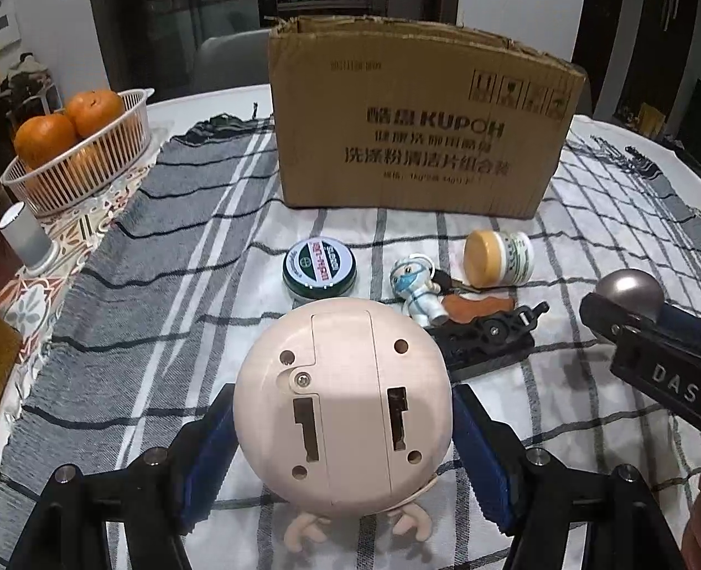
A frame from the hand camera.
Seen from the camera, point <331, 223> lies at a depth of 273 mm.
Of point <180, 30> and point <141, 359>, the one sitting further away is point <180, 30>.
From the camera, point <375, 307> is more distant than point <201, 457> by 36 mm.
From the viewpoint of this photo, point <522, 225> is 280 mm away.
